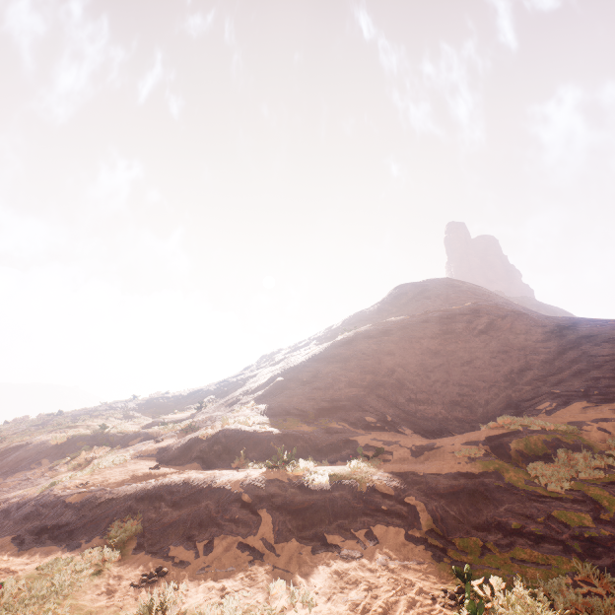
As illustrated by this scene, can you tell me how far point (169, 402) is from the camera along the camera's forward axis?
95.0 ft

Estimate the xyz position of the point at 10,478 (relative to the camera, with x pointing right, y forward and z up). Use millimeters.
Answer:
(-12418, 13118, -7188)

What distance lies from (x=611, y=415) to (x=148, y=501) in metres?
12.3

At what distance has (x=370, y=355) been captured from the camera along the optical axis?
16.6m

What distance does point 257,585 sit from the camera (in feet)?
15.7

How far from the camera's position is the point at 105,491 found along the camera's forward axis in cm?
880

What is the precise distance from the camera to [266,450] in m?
10.2

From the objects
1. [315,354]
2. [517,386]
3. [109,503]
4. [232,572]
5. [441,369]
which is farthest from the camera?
[315,354]

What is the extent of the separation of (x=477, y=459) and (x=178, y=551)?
647 cm

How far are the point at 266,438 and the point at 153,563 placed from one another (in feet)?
17.1

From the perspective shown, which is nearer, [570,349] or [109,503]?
[109,503]

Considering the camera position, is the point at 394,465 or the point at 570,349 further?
the point at 570,349

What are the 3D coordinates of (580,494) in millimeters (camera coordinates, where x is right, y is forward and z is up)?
(4853, 5622, -3344)

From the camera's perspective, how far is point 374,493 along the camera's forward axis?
6527 mm

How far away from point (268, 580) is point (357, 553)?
1469mm

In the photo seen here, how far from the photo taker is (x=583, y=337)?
13.7m

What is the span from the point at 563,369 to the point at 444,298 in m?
20.1

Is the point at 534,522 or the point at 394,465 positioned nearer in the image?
the point at 534,522

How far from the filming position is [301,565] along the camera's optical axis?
5.11m

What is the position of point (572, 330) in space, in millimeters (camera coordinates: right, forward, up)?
(12153, 14519, -1110)

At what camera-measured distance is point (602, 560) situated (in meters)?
4.46

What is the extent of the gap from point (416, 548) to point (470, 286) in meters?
36.8

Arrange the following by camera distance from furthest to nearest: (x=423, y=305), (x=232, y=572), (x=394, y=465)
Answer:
(x=423, y=305) > (x=394, y=465) > (x=232, y=572)
